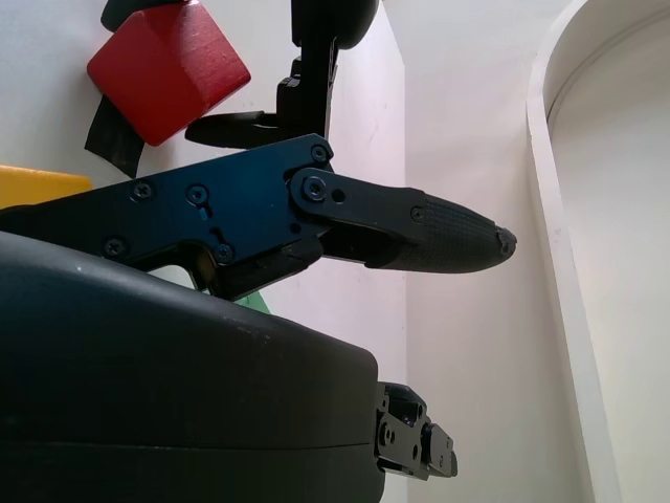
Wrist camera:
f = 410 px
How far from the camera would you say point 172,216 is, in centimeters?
Around 8.1 cm

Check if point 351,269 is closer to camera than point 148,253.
No

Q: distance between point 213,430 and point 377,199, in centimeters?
Around 6.0 cm

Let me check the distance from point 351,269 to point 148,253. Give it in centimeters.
Around 42.1 cm

